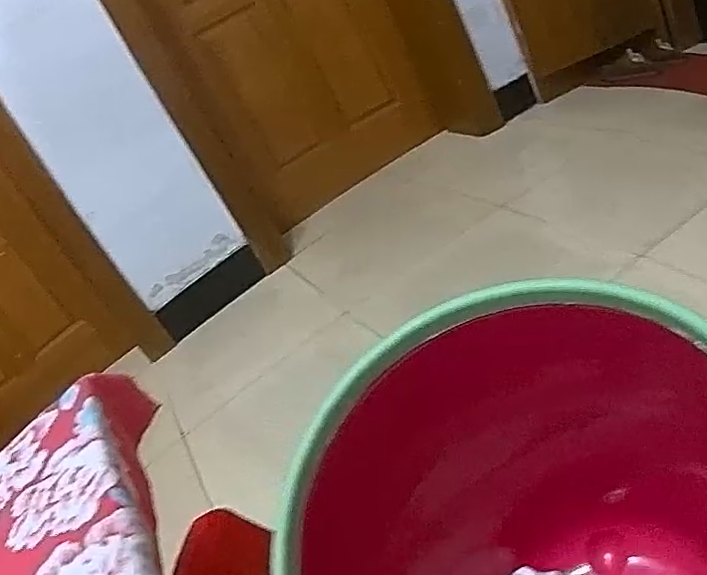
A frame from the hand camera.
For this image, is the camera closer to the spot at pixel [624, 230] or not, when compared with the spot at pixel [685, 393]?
No

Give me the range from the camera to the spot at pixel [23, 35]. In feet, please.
Its depth is about 4.6 feet.

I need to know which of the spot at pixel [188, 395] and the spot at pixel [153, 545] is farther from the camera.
That would be the spot at pixel [188, 395].

